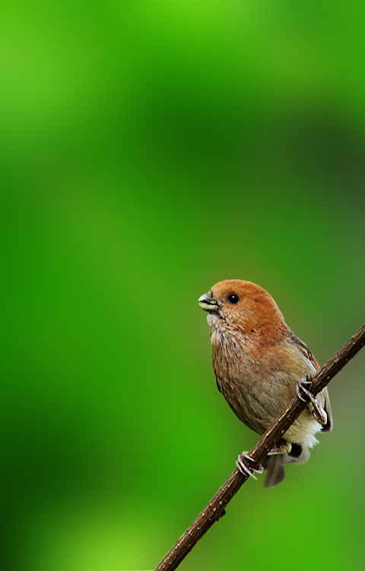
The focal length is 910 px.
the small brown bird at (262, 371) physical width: 39 mm
